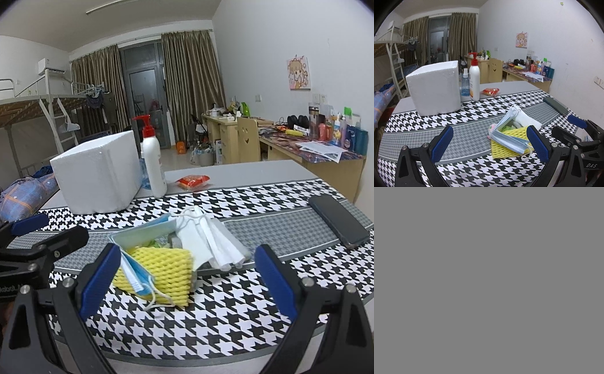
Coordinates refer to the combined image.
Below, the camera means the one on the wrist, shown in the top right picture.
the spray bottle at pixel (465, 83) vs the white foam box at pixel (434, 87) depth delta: 6.1 inches
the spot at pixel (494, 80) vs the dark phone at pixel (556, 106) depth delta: 37.2 inches
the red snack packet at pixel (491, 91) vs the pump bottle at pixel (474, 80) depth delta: 3.5 inches
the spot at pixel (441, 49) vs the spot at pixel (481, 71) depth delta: 40.9 inches
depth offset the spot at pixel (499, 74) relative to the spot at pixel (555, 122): 34.4 inches
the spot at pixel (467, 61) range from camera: 108.7 inches
